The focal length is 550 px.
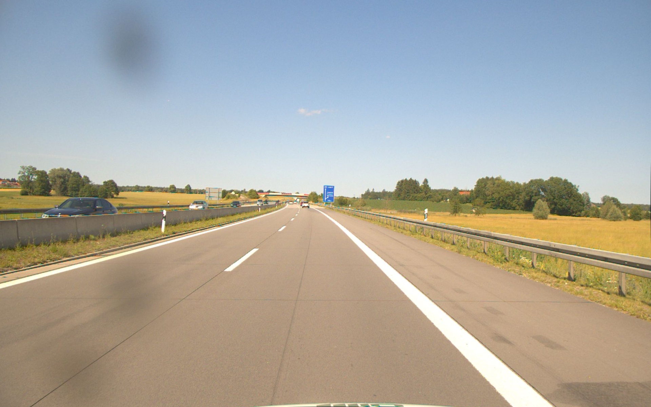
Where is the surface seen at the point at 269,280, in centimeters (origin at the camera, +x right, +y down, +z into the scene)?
(-122, 151, 1079)

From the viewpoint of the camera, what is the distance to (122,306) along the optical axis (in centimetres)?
813

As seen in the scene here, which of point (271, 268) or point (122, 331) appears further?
point (271, 268)

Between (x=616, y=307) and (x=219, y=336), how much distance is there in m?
5.93

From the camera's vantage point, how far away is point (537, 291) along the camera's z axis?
9.69 m

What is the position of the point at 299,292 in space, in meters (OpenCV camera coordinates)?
(-0.54, 1.52, 9.51)

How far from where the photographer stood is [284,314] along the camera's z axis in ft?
24.6

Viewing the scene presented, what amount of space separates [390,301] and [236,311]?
2.40 m

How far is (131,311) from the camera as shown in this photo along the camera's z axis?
25.1 feet

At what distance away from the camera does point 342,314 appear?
7.65m

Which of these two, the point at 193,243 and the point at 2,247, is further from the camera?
the point at 193,243

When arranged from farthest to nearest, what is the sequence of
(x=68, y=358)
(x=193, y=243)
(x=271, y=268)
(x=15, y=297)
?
(x=193, y=243) > (x=271, y=268) > (x=15, y=297) > (x=68, y=358)

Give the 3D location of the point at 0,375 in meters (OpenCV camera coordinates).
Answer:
(-2.89, 1.46, 4.79)

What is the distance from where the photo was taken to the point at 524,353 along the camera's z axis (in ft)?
18.5

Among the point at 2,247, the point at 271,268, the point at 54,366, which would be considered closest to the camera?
the point at 54,366

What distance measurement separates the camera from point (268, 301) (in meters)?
8.56

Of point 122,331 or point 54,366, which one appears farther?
point 122,331

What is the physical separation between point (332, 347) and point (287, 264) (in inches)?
317

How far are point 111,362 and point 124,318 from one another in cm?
205

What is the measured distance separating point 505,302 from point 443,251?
9.00 meters

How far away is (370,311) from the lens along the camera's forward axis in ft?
25.5

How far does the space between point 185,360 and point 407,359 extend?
2206mm

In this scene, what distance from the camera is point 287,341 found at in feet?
20.0
